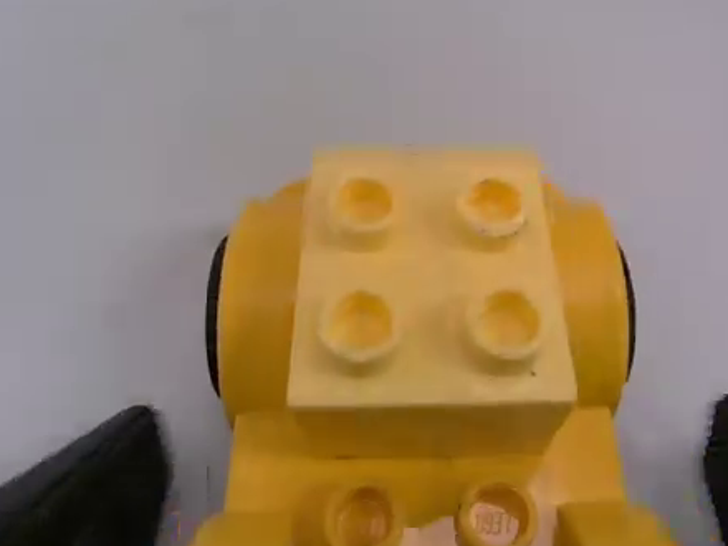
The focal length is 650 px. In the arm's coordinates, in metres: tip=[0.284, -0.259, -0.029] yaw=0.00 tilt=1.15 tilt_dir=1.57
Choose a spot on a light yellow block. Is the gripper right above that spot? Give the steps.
Light yellow block: at (431, 349)
Spot straight below the gripper: (436, 437)
Offset right in the image ≈ -0.001 m
Offset up in the image ≈ -0.001 m
Image right, in the arm's axes = (cos(yaw), sin(yaw)) = (cos(0.00), sin(0.00)) = (1.000, 0.000)
Image up, in the arm's axes = (-sin(yaw), cos(yaw)) = (0.000, 1.000)
Move = offset right * image right + offset up * image up = -0.001 * (1.000, 0.000) + (-0.001) * (0.000, 1.000) = (-0.001, -0.001) m
Goal = tip + move = (0.284, -0.259) + (-0.001, -0.001) = (0.283, -0.260) m
Distance to move = sqrt((-0.001)^2 + (-0.001)^2) = 0.001 m
Lined up (within 0.02 m)? 0.001 < 0.02, so yes
